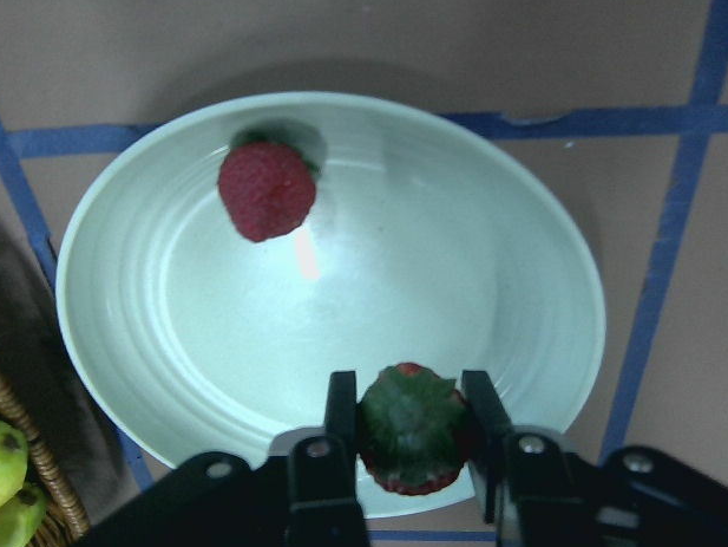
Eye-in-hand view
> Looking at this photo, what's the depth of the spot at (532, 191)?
From the viewpoint of this photo, the spot at (532, 191) is 6.5 in away.
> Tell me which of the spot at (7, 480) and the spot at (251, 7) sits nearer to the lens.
Between the spot at (7, 480) and the spot at (251, 7), the lens is nearest to the spot at (251, 7).
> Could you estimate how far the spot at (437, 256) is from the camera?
From the look of it, the spot at (437, 256) is 7.9 in from the camera.
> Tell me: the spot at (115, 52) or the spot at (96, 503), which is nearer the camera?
Of the spot at (96, 503) and the spot at (115, 52), the one nearer the lens is the spot at (115, 52).
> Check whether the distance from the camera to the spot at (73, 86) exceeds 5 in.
yes
